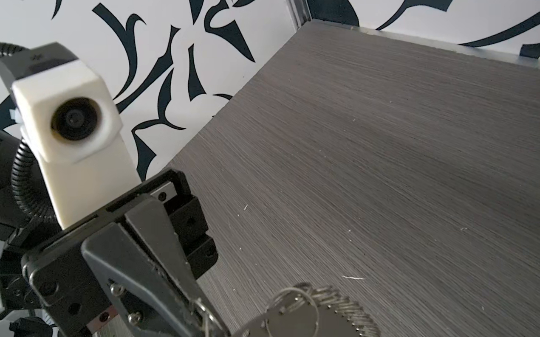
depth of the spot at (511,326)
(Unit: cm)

29.9

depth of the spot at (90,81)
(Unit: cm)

10.3

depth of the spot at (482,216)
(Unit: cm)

35.7

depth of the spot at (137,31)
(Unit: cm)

52.9

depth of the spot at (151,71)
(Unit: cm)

58.0

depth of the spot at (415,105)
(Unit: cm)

46.5

